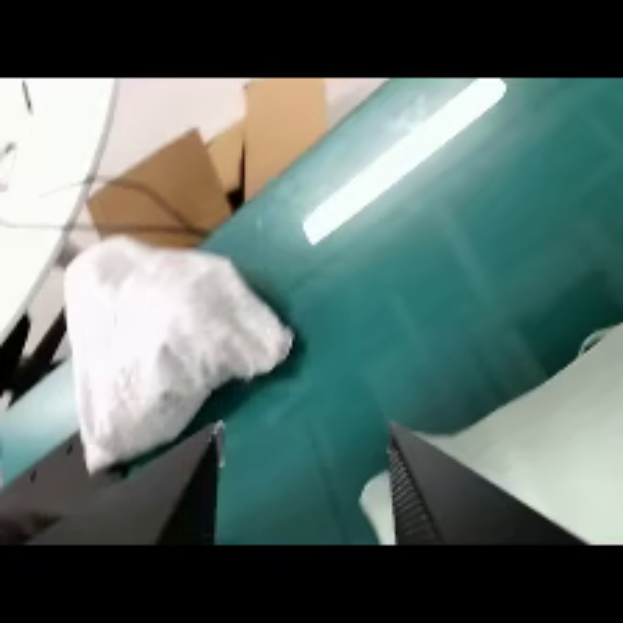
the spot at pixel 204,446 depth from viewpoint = 147 millimeters
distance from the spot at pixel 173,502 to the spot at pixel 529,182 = 327 millimeters
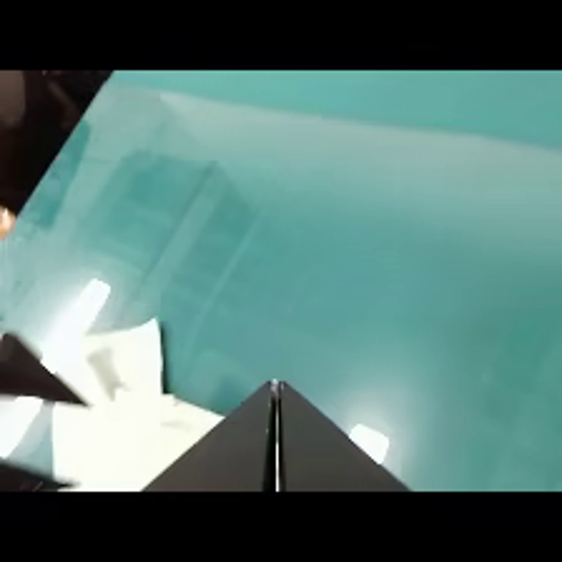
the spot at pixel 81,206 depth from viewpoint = 921 millimeters
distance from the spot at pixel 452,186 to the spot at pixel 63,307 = 556 millimeters
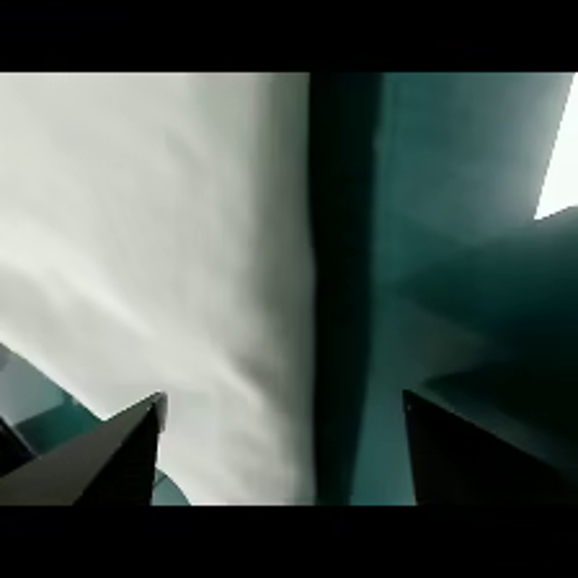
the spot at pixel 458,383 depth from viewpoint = 154 millimeters
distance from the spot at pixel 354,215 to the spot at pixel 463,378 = 51 millimeters
